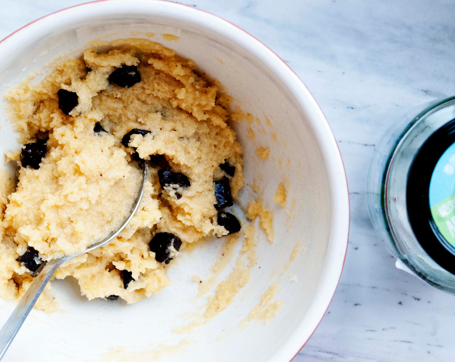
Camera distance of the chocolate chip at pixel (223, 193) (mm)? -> Approximately 249 mm.
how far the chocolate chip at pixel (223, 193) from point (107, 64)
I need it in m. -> My estimate is 0.067 m.
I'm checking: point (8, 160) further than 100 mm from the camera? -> yes
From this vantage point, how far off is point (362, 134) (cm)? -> That's 25.9 cm.
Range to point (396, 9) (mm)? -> Roughly 256 mm.
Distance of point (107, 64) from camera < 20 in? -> yes
